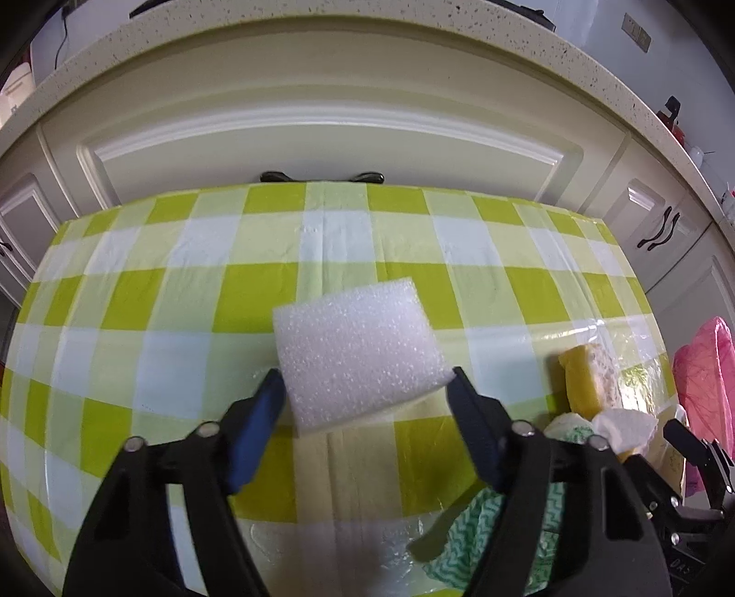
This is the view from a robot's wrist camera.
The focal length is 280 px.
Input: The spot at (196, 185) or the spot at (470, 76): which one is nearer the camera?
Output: the spot at (470, 76)
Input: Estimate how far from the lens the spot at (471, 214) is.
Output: 25.4 cm
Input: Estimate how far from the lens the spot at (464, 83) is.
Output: 18.3 cm
